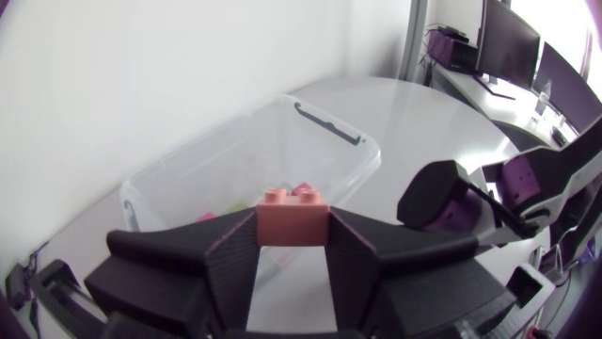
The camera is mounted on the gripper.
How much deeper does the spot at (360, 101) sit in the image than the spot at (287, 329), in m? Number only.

0.425

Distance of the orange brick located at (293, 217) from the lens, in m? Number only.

0.089

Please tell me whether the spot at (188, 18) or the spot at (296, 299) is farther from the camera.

spot at (188, 18)

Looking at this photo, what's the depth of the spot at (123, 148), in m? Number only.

0.405

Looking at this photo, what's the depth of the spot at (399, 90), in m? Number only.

0.711

